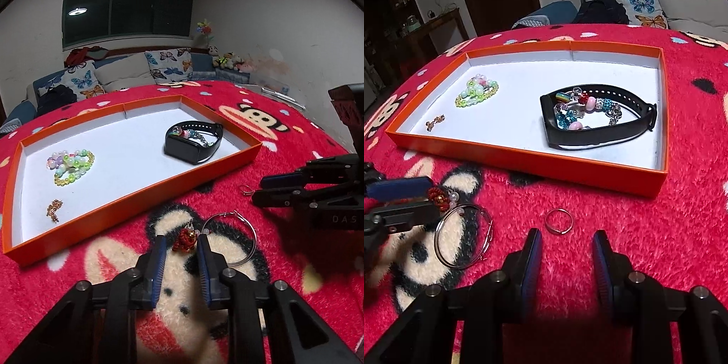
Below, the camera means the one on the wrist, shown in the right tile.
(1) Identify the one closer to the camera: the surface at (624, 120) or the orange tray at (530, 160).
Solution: The orange tray at (530, 160) is closer.
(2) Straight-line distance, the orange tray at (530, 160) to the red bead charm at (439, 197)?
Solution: Best guess: 7 centimeters.
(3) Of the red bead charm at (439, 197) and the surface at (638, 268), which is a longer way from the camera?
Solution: The red bead charm at (439, 197), I'd say.
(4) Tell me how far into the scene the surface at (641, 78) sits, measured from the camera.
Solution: Estimated at 18 centimeters.
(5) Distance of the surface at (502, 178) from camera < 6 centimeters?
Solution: no
